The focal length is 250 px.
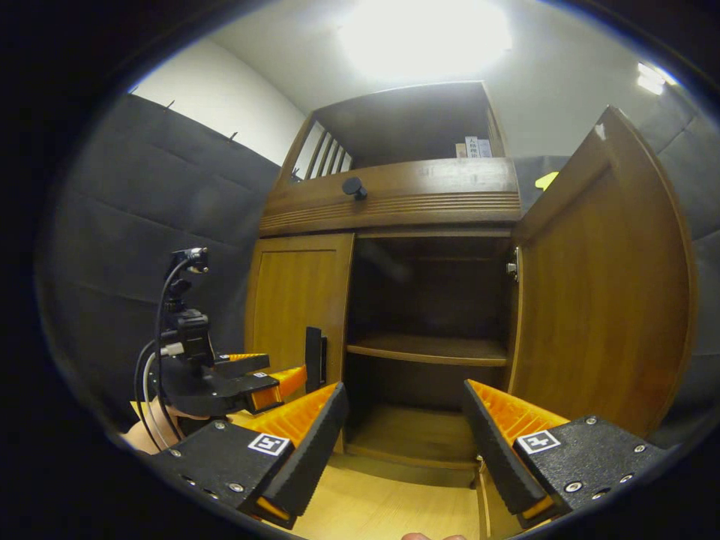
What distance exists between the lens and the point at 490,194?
0.333m

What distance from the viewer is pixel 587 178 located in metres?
0.104

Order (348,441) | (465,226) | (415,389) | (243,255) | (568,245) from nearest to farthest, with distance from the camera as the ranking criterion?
(568,245)
(465,226)
(348,441)
(415,389)
(243,255)

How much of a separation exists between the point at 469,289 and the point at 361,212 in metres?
0.401

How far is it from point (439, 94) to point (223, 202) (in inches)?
47.82

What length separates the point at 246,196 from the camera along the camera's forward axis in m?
1.297

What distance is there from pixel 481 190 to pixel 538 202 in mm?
156

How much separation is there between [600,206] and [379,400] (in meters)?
0.826

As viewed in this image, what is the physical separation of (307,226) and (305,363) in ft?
0.973

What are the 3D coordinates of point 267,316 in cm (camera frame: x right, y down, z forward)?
(-20.5, 11.2, 48.9)

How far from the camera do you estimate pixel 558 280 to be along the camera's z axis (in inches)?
6.56

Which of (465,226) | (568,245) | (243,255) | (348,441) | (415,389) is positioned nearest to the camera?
(568,245)

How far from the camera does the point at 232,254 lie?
3.977 feet

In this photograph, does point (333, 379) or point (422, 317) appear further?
point (422, 317)

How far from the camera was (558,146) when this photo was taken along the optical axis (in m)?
0.878

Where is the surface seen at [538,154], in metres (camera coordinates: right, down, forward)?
(0.954, -0.764, 0.930)

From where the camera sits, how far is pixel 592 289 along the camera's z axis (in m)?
0.109

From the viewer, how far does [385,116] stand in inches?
27.18

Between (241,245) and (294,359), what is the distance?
1049 mm

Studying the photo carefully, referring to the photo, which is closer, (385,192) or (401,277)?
(385,192)

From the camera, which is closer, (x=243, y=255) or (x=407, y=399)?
(x=407, y=399)

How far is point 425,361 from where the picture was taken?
1.126 feet

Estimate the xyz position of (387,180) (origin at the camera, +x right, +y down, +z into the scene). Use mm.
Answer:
(46, -194, 429)
